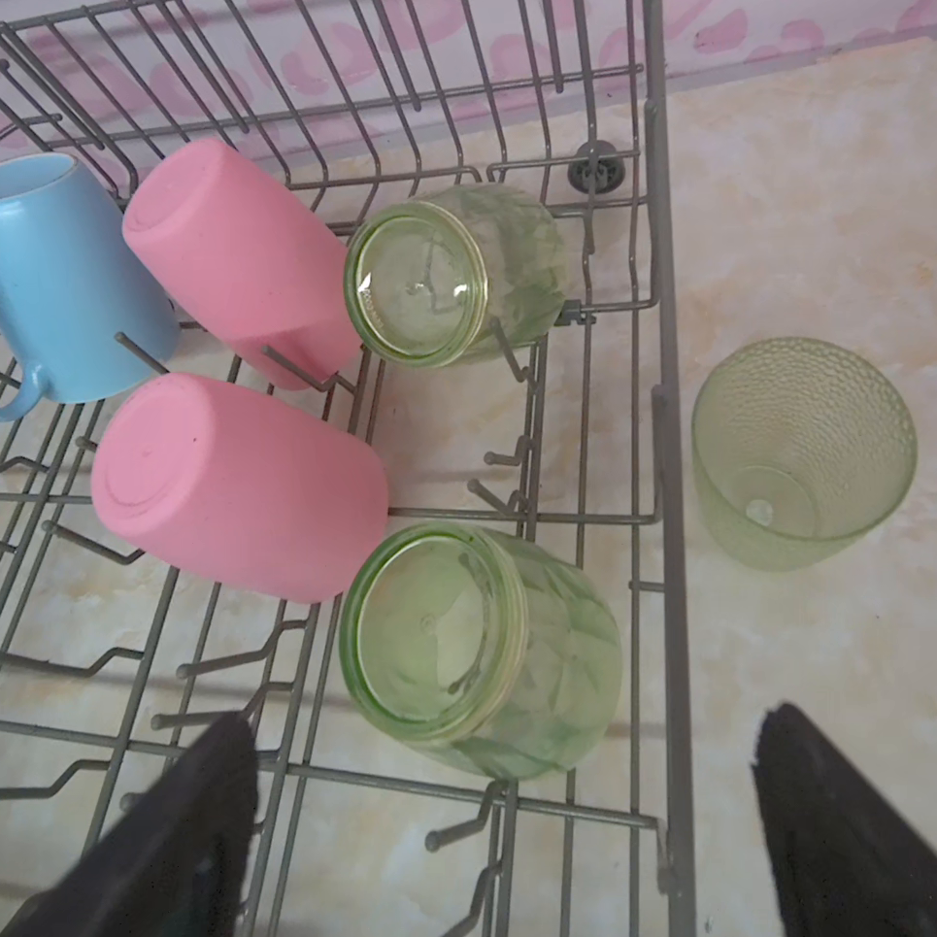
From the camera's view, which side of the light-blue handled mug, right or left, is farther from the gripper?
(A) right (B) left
B
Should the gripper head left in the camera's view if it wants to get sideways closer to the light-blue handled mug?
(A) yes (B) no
A
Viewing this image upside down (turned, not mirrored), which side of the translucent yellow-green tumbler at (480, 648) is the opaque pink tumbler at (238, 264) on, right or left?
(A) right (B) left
A
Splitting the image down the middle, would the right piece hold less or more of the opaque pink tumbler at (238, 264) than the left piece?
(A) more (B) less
B
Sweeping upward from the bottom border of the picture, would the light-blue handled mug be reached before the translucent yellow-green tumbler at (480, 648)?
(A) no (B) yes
A
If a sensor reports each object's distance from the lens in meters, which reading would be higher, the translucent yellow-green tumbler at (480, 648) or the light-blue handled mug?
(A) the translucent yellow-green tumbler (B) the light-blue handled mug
B
